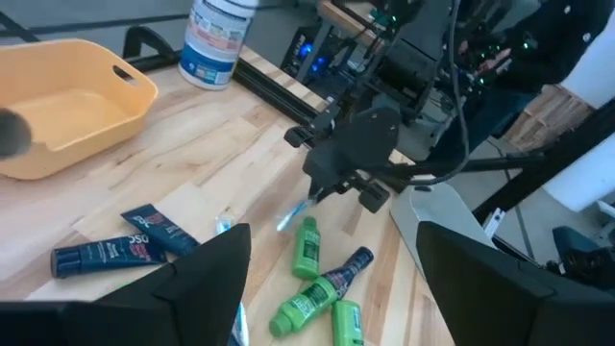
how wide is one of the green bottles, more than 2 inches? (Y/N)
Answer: N
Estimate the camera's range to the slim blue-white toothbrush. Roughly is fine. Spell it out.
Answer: twenty inches
